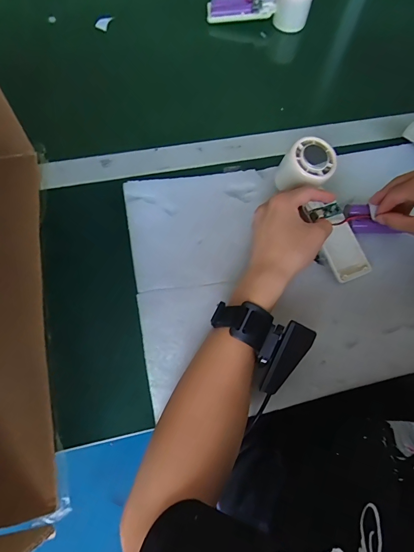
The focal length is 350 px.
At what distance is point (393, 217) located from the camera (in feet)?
1.23

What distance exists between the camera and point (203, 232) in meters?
0.41

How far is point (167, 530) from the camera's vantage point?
0.24 metres

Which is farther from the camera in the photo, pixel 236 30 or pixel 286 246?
pixel 236 30

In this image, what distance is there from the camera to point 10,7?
572mm

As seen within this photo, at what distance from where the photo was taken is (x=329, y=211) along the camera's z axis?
0.40 metres

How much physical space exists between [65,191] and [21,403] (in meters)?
0.24

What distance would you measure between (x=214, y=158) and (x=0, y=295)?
30.2 cm

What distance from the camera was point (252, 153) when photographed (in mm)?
468

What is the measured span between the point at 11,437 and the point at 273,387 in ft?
0.80

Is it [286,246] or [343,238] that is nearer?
[286,246]

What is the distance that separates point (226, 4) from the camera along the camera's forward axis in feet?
1.83

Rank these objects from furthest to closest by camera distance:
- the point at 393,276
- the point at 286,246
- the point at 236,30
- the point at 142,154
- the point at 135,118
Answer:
the point at 135,118 → the point at 236,30 → the point at 142,154 → the point at 393,276 → the point at 286,246

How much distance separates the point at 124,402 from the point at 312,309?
8.38 inches

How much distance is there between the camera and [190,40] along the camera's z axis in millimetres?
683

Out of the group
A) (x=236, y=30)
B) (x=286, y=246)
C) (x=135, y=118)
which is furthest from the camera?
(x=135, y=118)

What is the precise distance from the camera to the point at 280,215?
336 millimetres

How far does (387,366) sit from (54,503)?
338 mm

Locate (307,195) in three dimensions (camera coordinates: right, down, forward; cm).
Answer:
(10.6, -8.5, 36.9)

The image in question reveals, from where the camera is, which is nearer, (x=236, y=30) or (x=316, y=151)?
(x=316, y=151)

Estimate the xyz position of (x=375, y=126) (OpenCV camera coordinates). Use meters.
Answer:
(0.241, -0.215, 0.501)

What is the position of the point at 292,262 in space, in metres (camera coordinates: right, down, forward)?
(0.079, -0.013, 0.319)

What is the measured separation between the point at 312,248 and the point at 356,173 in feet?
0.75
